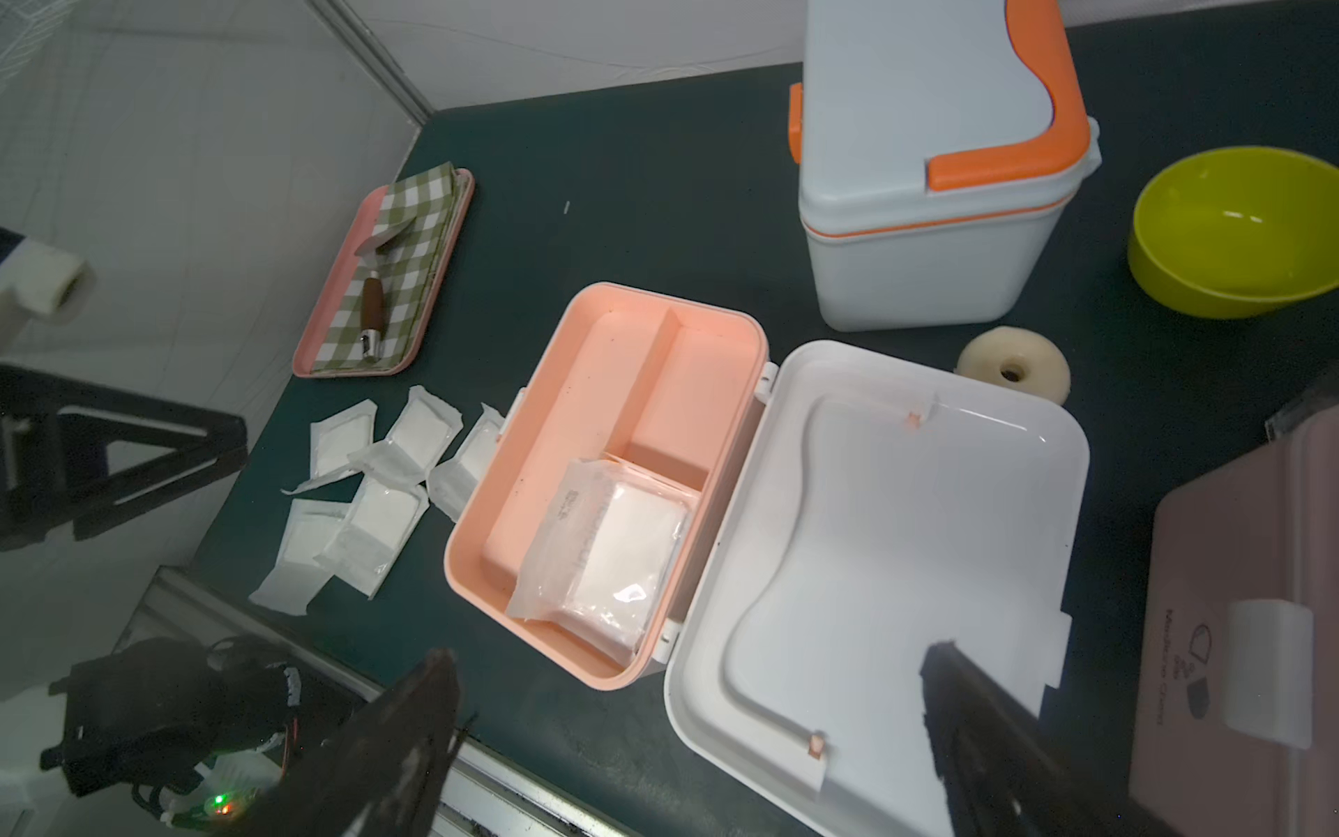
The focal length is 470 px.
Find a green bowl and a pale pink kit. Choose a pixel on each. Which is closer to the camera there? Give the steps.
Green bowl: pixel (1231, 231), depth ~ 33.1 cm
Pale pink kit: pixel (1224, 558), depth ~ 21.4 cm
Compare the depths: 21.4 < 33.1
Closer to the camera: pale pink kit
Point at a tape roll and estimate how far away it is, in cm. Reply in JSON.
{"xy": [1015, 370], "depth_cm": 34.0}
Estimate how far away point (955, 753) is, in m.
0.086
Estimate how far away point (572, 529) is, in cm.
29.8
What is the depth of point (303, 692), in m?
0.442
